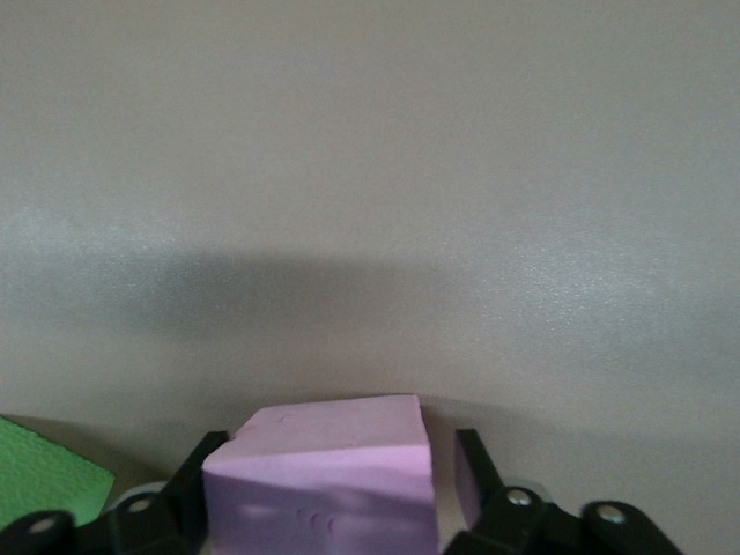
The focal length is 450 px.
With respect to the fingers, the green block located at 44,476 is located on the left.
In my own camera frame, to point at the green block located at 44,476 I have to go down.
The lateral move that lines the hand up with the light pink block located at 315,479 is 0.5 cm left.
